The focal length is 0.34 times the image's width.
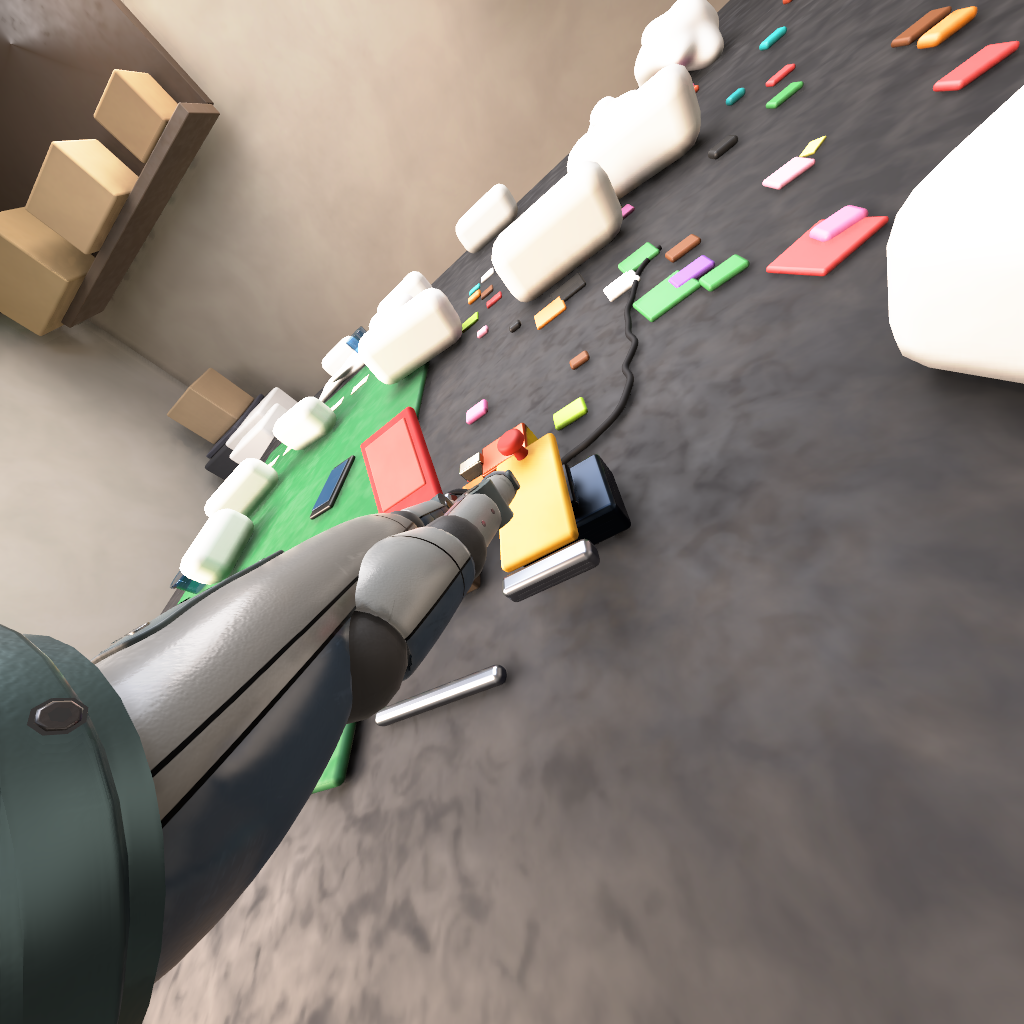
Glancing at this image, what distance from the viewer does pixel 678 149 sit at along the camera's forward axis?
0.680 metres

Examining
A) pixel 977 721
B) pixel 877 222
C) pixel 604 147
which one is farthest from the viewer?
pixel 604 147

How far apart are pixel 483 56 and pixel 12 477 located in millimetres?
2861

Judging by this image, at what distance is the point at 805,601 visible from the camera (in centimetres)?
22.2

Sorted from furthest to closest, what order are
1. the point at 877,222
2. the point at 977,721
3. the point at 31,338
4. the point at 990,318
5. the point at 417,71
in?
the point at 31,338 > the point at 417,71 > the point at 877,222 > the point at 990,318 > the point at 977,721

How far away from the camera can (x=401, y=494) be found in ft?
1.437

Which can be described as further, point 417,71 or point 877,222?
point 417,71

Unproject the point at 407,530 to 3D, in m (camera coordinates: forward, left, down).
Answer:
(0.115, 0.031, 0.005)

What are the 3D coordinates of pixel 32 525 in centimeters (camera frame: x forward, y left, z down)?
(178.3, 218.1, 6.1)

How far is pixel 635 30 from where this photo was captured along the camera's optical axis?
67.37 inches

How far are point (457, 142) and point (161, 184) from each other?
4.521 ft

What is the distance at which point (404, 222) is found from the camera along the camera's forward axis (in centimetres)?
214.2

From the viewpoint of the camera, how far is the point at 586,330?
56.4 centimetres

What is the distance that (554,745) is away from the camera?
0.264m

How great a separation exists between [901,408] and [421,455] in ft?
1.286

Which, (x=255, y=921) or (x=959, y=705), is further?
(x=255, y=921)

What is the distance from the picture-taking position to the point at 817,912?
0.160 meters

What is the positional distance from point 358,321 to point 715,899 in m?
2.896

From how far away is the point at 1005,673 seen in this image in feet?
0.540

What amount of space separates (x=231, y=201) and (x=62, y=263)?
0.828 m

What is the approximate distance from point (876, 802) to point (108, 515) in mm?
2914

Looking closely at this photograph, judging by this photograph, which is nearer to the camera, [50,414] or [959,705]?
[959,705]

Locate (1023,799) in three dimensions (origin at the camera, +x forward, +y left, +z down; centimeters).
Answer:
(14.6, -19.0, 10.7)
